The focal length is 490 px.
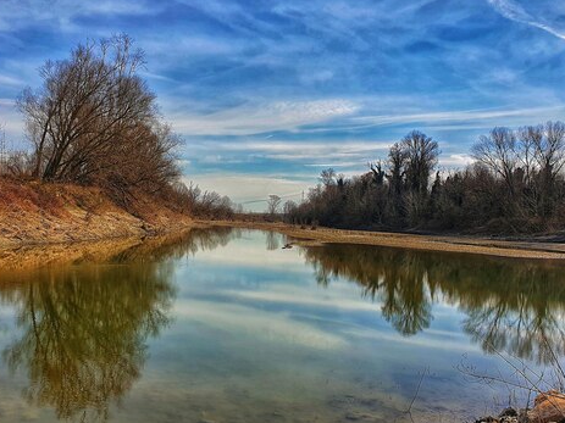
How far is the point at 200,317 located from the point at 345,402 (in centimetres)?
564

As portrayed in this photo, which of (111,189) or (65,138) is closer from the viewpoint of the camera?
(65,138)

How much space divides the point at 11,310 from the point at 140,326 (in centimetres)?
328

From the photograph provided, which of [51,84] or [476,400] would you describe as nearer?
[476,400]

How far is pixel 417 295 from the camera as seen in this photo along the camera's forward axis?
1752 centimetres

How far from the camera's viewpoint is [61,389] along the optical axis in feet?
21.8

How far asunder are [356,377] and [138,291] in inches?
329

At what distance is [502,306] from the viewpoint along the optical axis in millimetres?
15529

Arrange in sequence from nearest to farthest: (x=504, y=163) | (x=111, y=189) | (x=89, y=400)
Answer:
(x=89, y=400) < (x=111, y=189) < (x=504, y=163)

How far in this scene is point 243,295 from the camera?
1533 centimetres

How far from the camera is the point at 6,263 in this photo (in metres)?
18.6

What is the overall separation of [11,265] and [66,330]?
10.4 meters

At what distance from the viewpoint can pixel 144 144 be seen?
50.0 metres

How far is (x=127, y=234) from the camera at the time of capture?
4027 centimetres

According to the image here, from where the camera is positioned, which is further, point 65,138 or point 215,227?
point 215,227

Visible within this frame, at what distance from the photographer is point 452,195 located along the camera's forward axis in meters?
72.5

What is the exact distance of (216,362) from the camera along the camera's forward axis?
27.3 ft

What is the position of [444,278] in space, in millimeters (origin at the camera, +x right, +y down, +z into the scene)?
(7125, 2952, 22029)

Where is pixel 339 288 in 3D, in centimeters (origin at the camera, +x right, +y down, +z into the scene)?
(208, 280, 1814)

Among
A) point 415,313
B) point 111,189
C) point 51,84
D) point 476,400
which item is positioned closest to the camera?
point 476,400

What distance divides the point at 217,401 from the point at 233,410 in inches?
13.4

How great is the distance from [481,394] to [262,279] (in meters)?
12.0

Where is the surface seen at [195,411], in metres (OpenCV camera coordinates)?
(-1.09, 2.52, 6.20)
